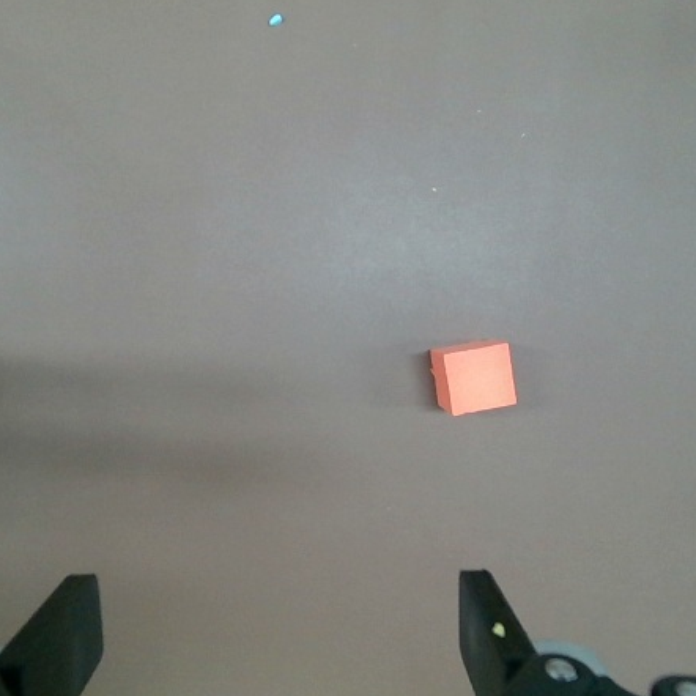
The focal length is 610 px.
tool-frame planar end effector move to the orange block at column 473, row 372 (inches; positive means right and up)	(6.0, 0.0)
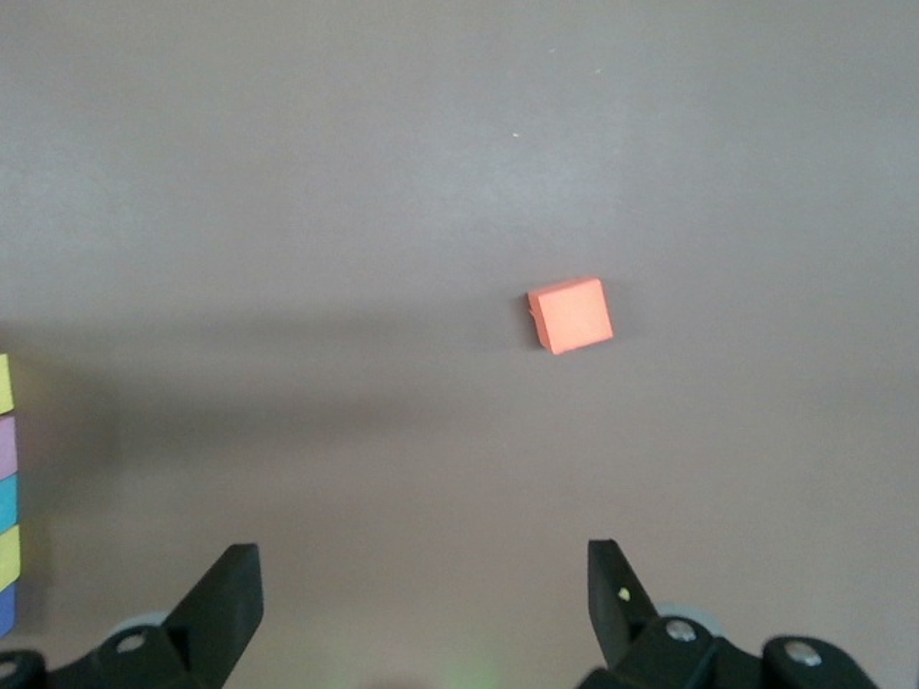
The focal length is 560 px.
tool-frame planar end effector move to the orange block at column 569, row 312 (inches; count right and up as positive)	(4.6, 2.0)
